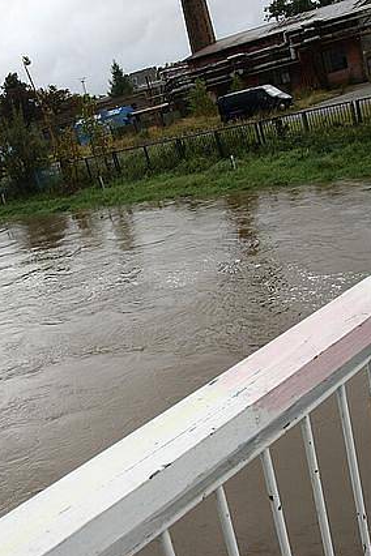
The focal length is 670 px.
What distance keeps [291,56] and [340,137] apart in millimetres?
17271

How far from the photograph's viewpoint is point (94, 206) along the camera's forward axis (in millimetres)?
18900

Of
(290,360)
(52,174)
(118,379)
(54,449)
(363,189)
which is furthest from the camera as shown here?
(52,174)

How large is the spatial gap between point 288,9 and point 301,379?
64.0 m

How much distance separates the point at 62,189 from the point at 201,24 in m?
18.7

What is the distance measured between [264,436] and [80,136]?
991 inches

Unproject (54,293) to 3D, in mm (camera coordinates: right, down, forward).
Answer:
(-2036, 233, 10288)

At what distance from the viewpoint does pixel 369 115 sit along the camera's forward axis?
652 inches

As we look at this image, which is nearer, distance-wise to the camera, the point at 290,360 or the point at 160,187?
the point at 290,360

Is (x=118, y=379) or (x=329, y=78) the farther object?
(x=329, y=78)

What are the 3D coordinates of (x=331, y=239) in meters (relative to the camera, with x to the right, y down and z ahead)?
(2.07, -0.55, 9.67)

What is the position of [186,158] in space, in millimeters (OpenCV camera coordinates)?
(8, -3625, 20434)

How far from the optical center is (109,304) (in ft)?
29.4

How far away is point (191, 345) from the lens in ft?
22.0

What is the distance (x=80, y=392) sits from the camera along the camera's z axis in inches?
239

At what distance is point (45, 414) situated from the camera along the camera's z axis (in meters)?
5.72

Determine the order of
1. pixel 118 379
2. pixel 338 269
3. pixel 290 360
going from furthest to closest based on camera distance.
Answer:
pixel 338 269 > pixel 118 379 > pixel 290 360

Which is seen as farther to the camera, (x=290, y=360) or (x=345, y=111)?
(x=345, y=111)

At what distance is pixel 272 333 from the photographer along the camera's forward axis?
6.54 m

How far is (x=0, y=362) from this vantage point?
7473mm

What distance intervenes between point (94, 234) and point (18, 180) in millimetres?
9845

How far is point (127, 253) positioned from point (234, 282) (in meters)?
3.76

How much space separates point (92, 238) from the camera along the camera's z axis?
14458 millimetres
